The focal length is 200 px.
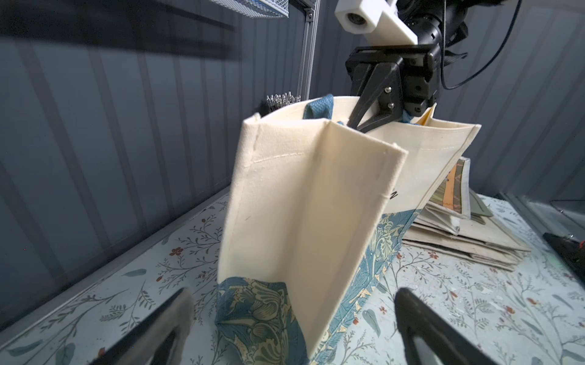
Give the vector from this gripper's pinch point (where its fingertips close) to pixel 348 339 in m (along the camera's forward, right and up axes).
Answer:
(0.165, 0.071, -0.137)

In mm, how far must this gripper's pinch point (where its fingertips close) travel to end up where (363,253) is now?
43

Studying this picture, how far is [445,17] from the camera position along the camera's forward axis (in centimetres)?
22.3

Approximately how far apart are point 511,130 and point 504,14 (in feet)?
0.96

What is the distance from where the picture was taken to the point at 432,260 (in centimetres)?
38.9

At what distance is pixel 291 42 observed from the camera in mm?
655

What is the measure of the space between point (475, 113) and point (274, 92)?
620mm

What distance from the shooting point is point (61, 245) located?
0.27m

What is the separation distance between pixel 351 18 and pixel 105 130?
0.33 m

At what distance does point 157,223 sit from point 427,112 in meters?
0.46

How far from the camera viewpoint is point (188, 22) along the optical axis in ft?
1.12

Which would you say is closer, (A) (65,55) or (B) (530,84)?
(A) (65,55)

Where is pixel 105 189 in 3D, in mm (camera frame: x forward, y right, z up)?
(298, -273, -10)

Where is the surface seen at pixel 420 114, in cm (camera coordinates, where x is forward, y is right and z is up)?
(22.9, 14.2, 7.0)

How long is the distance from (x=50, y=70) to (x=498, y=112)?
95.0 cm

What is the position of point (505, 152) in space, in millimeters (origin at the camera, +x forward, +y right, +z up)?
(629, 656, 86)

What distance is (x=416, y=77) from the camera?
212mm

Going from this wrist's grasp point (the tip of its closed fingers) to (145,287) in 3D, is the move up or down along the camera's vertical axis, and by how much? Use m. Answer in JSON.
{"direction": "down", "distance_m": 0.088}

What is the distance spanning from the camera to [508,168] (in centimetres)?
64.0

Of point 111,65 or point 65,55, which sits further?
point 111,65

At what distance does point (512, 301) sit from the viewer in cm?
33.3

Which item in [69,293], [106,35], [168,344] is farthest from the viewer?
[69,293]

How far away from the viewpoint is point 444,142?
0.21m

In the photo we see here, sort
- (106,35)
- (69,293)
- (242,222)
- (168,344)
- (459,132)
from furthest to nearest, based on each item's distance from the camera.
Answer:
(69,293)
(106,35)
(459,132)
(242,222)
(168,344)

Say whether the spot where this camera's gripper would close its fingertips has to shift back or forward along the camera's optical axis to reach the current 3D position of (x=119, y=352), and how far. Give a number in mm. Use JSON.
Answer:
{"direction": "back", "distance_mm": 35}

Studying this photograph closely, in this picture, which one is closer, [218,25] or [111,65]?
[111,65]

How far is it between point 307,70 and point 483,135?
0.61 meters
